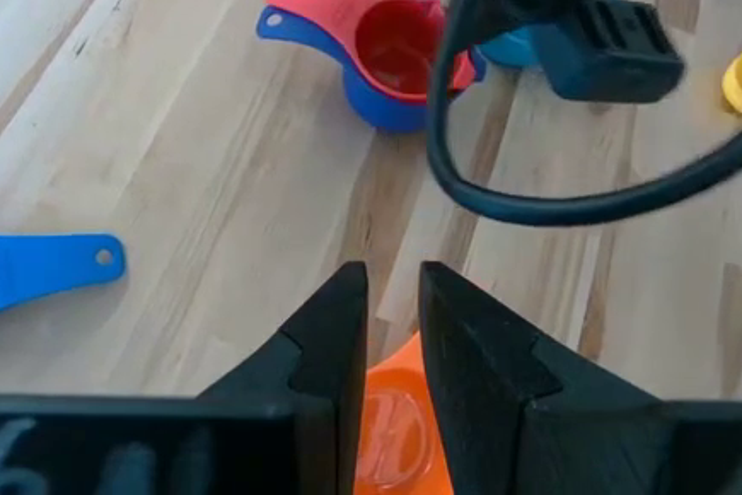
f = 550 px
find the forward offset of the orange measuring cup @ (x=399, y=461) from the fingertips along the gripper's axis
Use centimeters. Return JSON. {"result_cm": 15.1}
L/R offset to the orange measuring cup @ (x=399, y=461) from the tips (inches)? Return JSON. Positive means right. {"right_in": 0.8}
